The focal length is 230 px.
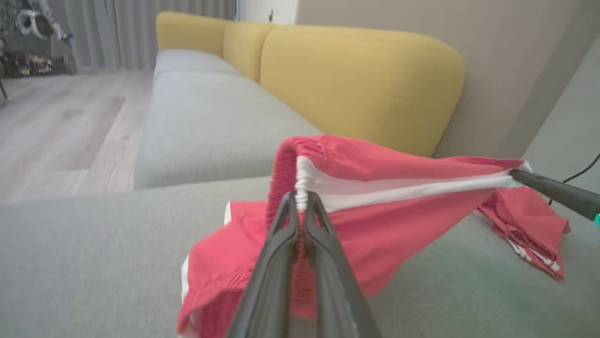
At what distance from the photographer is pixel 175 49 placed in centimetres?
215.4

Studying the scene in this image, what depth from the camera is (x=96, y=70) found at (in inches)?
98.69

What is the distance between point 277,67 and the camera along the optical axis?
121.2cm

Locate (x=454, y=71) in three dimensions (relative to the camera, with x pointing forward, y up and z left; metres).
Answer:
(0.640, 0.309, -0.443)

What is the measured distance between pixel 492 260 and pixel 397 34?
0.624 meters

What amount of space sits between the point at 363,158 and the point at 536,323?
0.333 metres

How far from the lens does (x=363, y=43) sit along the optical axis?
0.696 m

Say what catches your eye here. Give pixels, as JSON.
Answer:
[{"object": "waistband", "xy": [300, 183]}]

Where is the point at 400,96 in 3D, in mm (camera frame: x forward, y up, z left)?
(610, 221, -268)

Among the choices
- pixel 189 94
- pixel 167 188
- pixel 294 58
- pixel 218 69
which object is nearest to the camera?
pixel 167 188

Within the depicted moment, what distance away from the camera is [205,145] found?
1.819 feet

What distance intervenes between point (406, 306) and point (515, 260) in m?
0.234

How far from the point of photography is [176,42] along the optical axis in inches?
89.29

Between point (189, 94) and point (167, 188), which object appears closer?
point (167, 188)

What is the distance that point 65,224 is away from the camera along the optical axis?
276 millimetres

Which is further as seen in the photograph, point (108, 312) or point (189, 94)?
point (189, 94)

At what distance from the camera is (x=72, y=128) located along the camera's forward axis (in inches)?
49.19

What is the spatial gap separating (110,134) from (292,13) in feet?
4.755
